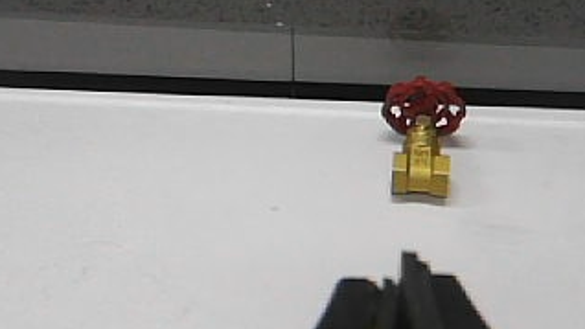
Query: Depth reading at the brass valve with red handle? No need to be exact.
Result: approximately 56 centimeters
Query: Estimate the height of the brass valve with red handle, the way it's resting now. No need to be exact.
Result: approximately 4 centimeters
